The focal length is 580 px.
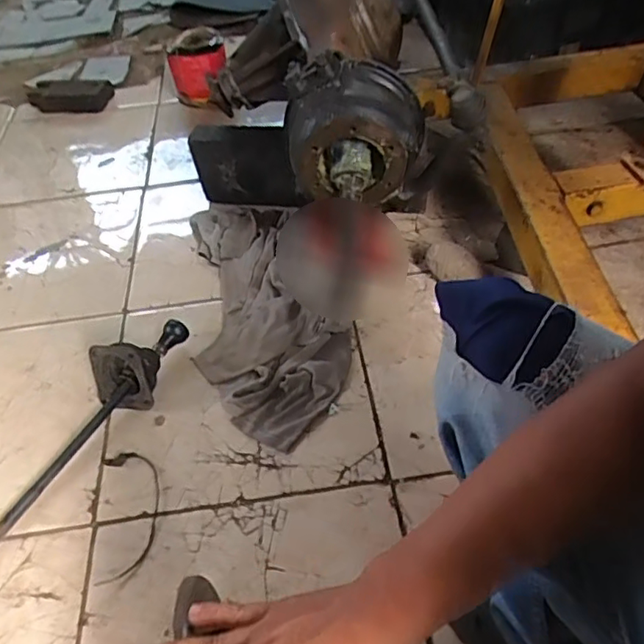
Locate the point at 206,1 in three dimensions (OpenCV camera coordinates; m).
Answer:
(-0.334, -0.923, 1.684)

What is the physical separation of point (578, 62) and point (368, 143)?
0.519 m

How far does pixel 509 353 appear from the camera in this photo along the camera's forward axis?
417 mm

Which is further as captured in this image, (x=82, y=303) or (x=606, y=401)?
(x=82, y=303)

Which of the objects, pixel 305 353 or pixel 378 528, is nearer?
pixel 378 528

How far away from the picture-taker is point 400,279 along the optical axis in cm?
103.7

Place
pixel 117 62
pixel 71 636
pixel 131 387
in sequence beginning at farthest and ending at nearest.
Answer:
pixel 117 62 → pixel 131 387 → pixel 71 636

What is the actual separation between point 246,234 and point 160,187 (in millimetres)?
319

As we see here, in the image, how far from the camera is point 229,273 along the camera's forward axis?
1067 millimetres

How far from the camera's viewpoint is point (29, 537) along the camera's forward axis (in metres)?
0.767

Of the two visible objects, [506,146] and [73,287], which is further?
[73,287]

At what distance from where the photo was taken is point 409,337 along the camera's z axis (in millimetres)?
953

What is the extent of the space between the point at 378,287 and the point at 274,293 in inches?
7.17

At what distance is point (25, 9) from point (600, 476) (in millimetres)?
2183

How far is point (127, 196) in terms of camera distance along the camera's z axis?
1.259 m

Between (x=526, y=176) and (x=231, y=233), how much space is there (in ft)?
1.751

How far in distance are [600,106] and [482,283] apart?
0.853m

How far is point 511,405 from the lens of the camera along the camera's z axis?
0.417m

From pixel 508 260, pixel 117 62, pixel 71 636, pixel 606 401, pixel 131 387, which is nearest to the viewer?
pixel 606 401

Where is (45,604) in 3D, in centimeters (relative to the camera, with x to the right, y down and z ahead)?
(-33.8, 34.5, 71.2)

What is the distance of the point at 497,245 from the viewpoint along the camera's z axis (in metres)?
1.049

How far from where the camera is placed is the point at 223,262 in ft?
3.565

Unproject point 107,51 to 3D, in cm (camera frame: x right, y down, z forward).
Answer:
(-61.7, -77.8, 168.1)
